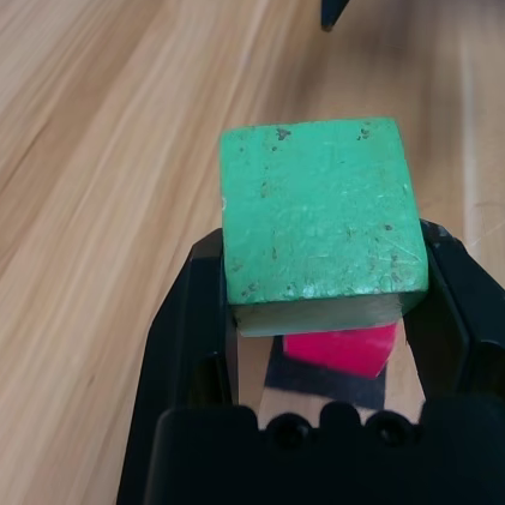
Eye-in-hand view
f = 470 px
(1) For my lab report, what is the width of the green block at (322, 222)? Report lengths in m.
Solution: approx. 0.039 m
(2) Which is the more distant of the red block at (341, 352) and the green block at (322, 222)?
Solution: the red block
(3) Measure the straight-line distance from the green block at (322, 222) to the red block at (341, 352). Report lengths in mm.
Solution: approx. 102 mm
